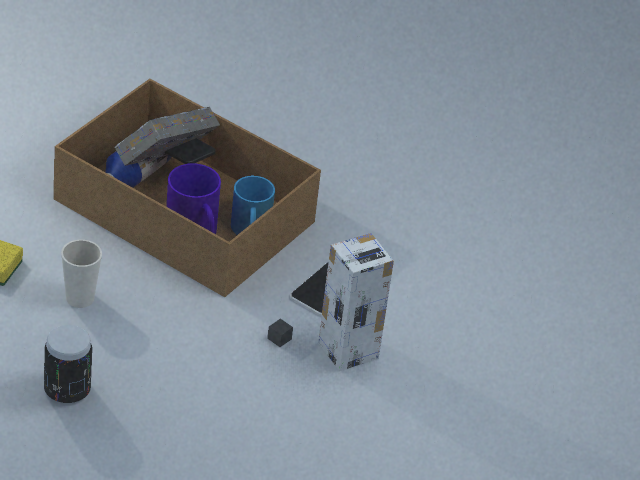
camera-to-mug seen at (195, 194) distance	4.0 metres
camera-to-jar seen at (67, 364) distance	3.6 metres
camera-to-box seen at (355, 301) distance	3.7 metres
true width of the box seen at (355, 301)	0.1 metres
